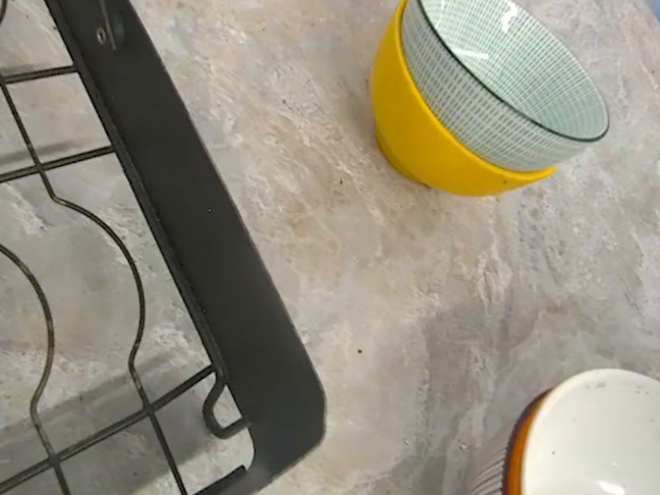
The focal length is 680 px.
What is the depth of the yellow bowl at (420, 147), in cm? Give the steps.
Real size ≈ 8.4 cm
Edges: (377, 55), (498, 194)
Apparent size = √((498 − 377)² + (194 − 55)²) = 184 px
Depth = focal length × real size ÷ apparent size = 680 × 8.4 ÷ 184 = 31.0 cm
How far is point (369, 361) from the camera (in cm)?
30.0
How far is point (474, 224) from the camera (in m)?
0.37
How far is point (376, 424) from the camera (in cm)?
28.9
